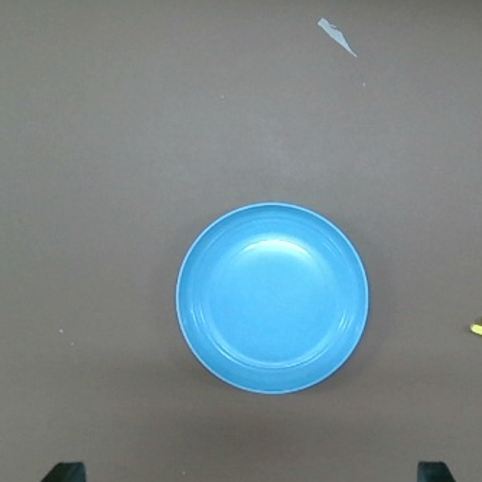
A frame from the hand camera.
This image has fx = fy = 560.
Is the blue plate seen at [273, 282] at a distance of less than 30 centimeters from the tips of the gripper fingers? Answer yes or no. No
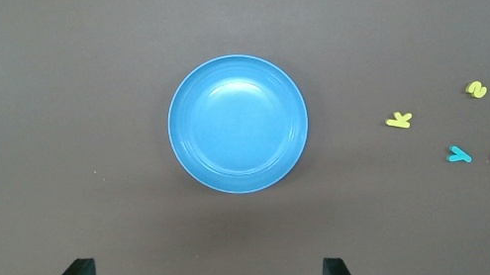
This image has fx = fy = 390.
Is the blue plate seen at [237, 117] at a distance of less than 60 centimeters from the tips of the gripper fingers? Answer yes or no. Yes
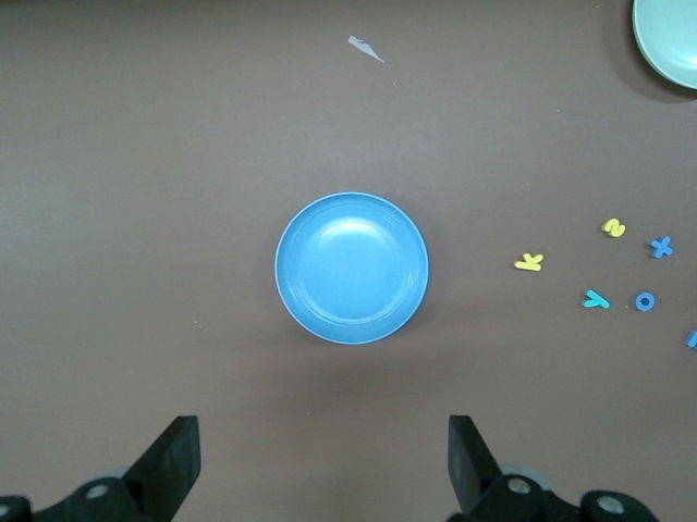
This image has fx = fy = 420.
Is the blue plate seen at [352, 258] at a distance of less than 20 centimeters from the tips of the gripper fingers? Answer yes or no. No
